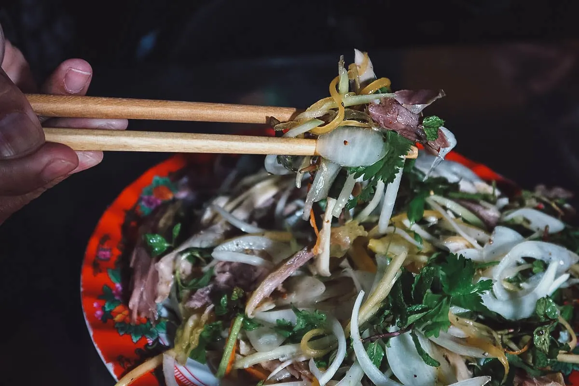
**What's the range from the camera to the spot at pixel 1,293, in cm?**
approx. 40 centimeters

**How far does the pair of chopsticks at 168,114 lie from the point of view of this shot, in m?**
approx. 0.31 meters

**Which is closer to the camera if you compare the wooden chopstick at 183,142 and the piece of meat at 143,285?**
the wooden chopstick

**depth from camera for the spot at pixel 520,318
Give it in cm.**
approx. 34 centimeters

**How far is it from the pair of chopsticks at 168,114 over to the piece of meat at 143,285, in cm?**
approx. 10 centimeters

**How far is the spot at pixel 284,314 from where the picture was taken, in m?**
approx. 0.33 meters

